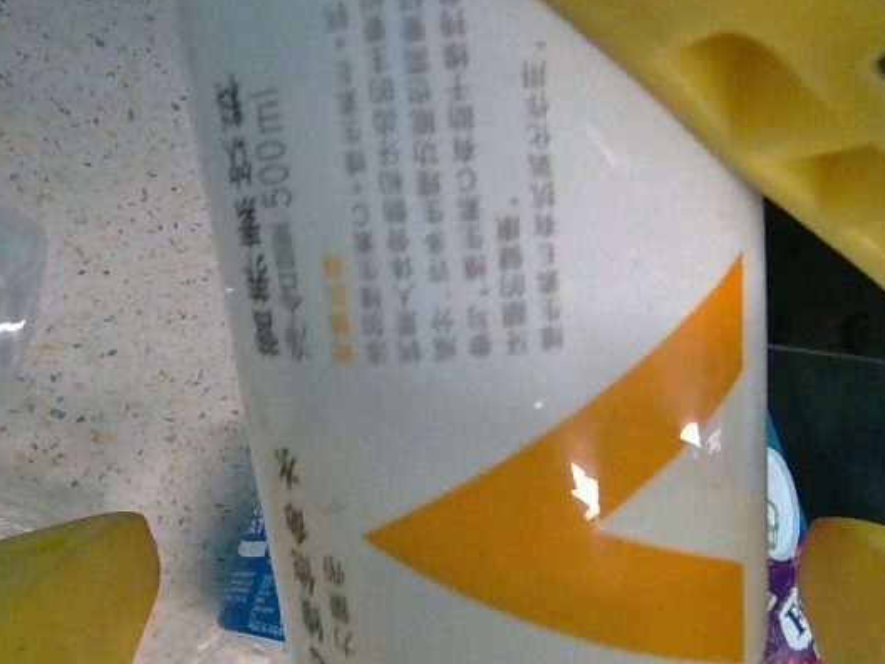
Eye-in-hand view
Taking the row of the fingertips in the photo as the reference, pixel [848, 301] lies above it.
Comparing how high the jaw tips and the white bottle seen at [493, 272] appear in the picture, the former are lower.
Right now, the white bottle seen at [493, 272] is 5.4 centimeters from the gripper tips.
